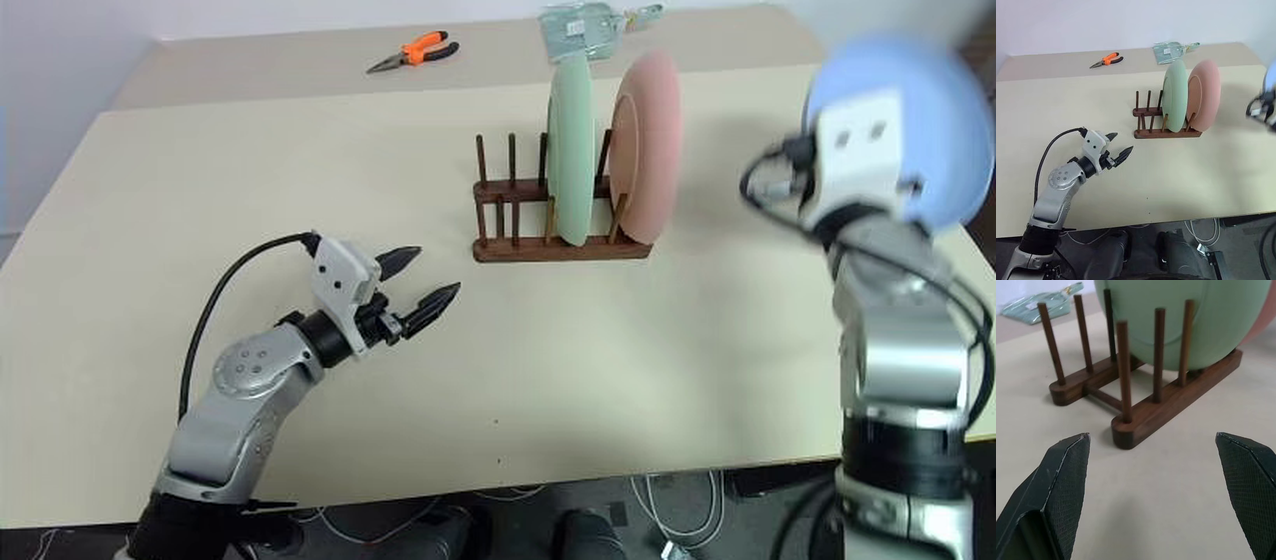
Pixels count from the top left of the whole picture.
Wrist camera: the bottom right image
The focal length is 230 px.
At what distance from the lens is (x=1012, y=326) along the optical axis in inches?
18.93

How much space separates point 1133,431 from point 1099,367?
0.418ft

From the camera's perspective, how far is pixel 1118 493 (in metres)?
0.154

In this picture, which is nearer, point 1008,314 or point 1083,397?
point 1083,397

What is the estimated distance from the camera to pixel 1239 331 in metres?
0.201

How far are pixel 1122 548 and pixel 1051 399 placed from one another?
0.602 ft

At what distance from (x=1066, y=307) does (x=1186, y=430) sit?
478 mm

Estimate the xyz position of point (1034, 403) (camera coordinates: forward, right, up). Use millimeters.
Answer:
(248, -110, 18)

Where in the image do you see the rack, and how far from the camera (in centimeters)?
[1178,396], 22.5 centimeters

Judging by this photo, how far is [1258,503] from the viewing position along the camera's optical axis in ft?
0.233

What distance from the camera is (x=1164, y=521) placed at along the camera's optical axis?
0.448 ft

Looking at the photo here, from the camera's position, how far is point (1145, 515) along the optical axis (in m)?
0.140

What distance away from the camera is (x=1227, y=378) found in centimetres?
28.0

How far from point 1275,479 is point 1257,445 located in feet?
0.057

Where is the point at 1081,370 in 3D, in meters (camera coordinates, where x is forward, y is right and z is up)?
(0.273, -0.065, 0.058)

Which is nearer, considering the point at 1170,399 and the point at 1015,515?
the point at 1015,515

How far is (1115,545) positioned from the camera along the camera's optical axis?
0.124m

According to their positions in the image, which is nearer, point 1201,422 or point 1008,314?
point 1201,422
